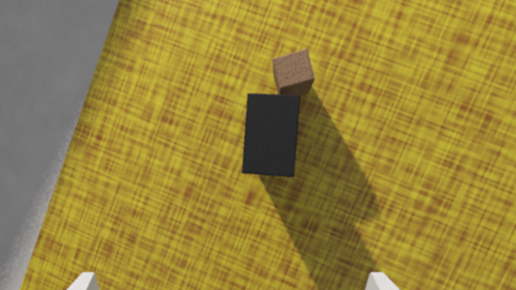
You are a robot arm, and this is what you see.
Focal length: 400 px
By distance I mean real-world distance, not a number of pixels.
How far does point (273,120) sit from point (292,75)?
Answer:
around 6.8 cm
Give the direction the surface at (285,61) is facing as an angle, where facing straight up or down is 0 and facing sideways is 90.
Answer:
around 1°
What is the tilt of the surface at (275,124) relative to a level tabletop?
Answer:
around 0°
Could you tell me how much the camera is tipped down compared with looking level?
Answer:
around 87°
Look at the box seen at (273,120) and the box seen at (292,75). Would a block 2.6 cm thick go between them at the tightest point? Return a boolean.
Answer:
false
